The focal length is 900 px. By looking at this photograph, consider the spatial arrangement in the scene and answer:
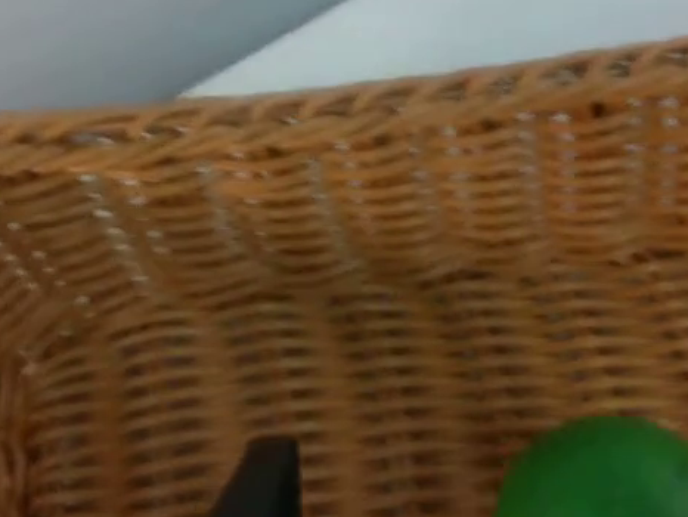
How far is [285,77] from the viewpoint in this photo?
0.866ft

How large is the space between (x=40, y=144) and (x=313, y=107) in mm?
63

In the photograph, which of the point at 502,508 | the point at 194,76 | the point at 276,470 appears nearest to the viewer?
the point at 276,470

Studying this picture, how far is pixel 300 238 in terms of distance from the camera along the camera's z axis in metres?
0.233

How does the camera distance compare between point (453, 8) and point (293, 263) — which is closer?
point (293, 263)

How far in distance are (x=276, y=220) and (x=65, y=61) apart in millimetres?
93

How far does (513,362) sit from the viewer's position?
0.741 feet

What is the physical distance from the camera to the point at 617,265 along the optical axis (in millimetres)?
241

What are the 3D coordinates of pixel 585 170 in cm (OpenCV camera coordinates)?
(6.3, -2.3, 23.8)

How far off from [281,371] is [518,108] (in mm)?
86

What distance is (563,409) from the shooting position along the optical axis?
0.728 ft

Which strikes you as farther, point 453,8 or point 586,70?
point 453,8

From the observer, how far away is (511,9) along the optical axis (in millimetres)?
280

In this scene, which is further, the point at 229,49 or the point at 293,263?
the point at 229,49

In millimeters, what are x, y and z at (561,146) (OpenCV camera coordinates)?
(56, -28, 233)

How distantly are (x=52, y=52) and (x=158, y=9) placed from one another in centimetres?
3.5

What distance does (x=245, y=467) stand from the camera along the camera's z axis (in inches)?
3.99

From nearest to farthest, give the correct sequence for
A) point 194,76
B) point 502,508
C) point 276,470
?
1. point 276,470
2. point 502,508
3. point 194,76

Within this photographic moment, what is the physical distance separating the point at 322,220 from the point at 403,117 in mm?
38

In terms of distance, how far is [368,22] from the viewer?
275mm

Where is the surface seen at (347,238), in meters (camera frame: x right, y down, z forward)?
(0.001, -0.005, 0.236)

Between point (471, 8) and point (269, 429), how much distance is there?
14.5 centimetres

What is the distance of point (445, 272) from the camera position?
0.773 feet
